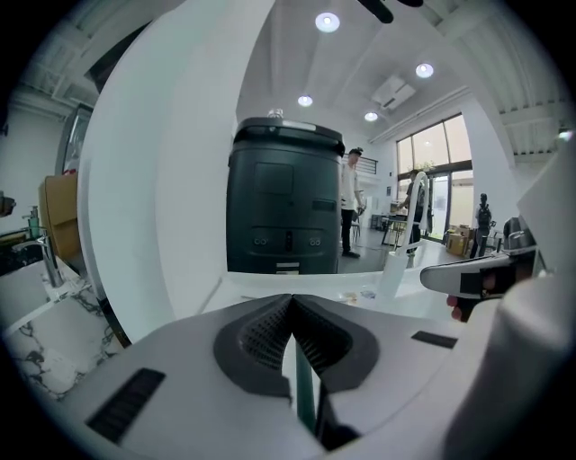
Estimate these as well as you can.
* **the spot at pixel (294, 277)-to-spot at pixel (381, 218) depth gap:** 447 centimeters
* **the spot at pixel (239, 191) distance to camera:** 51 centimeters
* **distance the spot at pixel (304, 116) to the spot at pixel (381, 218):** 500 centimeters
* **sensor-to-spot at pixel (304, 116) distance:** 432 centimeters
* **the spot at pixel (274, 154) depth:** 49 centimeters
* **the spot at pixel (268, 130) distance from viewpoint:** 44 centimeters
